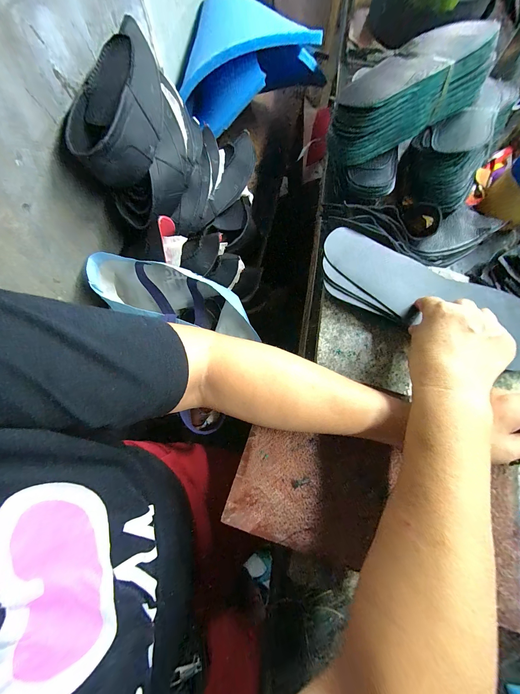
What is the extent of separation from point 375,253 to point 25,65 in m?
0.596

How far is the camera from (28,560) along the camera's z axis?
149 millimetres

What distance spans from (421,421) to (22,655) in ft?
0.891

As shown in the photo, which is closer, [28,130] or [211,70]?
[28,130]

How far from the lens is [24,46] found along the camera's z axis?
38.0 centimetres

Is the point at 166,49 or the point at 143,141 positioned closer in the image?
the point at 143,141

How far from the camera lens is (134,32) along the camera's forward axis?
45.3cm

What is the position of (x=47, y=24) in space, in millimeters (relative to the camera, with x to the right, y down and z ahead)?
(-330, -501, 395)

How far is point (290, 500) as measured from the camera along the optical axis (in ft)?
0.838

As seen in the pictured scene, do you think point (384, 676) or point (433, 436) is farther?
point (433, 436)

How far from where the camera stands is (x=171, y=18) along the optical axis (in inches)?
28.61

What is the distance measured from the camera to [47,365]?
142 millimetres

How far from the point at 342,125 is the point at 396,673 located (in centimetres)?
51.6

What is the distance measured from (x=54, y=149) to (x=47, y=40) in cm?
14.5

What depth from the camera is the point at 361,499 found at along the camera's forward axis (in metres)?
0.261

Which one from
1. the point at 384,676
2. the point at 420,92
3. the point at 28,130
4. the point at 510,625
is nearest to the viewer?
the point at 384,676

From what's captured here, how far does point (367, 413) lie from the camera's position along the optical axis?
0.233 meters

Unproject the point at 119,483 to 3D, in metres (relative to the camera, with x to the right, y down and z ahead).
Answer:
(-0.118, 0.114, 0.212)

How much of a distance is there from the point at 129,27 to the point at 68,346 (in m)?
0.645

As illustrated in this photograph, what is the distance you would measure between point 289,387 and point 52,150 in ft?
1.900

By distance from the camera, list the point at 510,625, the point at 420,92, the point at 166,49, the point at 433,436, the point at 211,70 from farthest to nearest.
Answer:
the point at 166,49, the point at 211,70, the point at 420,92, the point at 510,625, the point at 433,436

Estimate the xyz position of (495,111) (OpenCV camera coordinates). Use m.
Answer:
(0.351, -0.351, 0.379)

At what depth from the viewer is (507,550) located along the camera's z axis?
24.4cm
